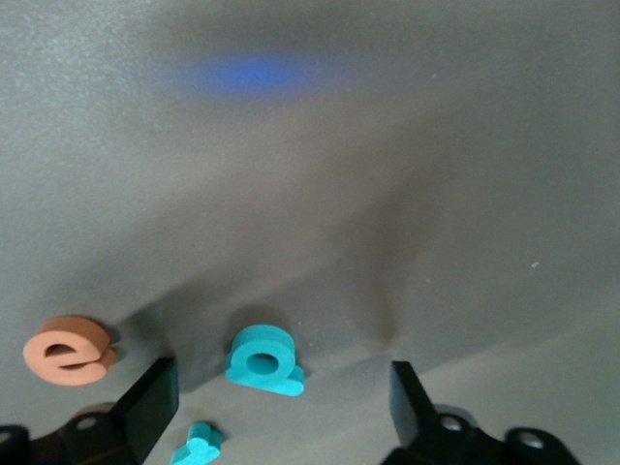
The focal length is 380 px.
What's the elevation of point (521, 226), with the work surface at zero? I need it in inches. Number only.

0.0

